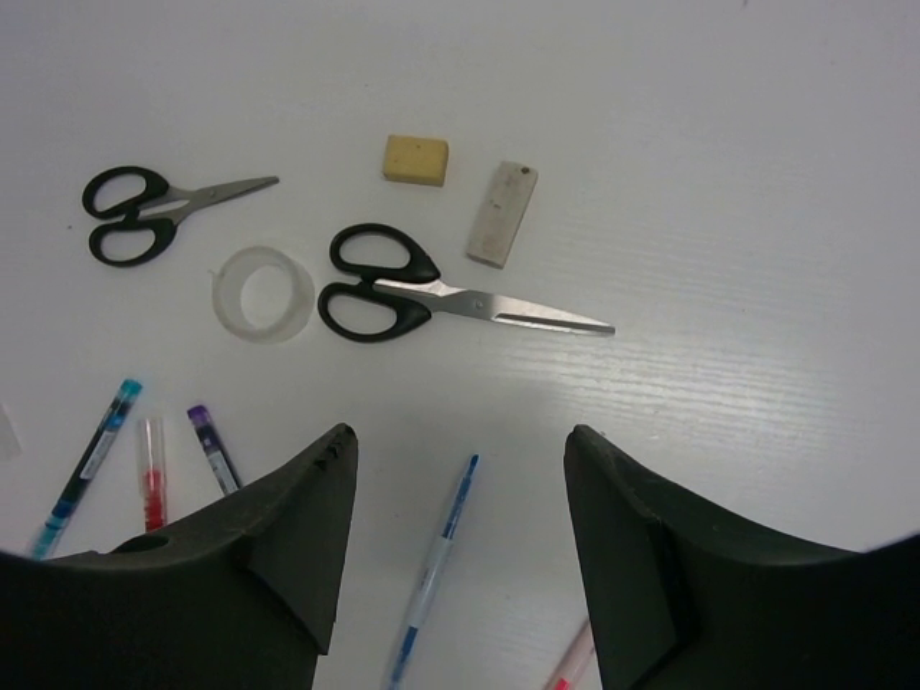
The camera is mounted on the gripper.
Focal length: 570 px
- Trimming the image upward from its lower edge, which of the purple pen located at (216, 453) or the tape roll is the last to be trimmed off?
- The tape roll.
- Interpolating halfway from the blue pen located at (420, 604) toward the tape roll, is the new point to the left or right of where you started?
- Left.
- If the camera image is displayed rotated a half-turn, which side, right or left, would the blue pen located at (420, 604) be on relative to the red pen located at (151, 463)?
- Left.
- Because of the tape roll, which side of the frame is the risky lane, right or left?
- Left.
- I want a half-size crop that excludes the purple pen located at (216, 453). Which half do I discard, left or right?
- Left.
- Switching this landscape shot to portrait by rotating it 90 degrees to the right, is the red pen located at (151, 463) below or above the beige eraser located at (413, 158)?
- Above.
